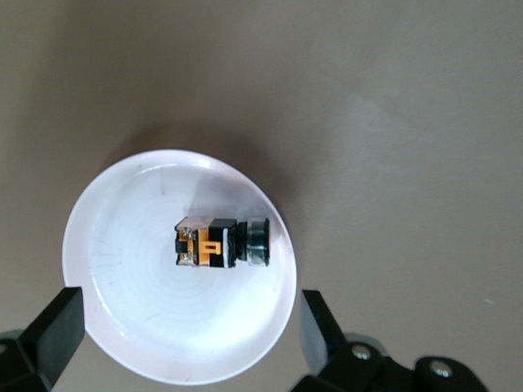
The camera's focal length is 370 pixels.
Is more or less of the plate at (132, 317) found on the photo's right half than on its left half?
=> Less
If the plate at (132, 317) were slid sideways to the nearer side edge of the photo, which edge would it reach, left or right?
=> Left
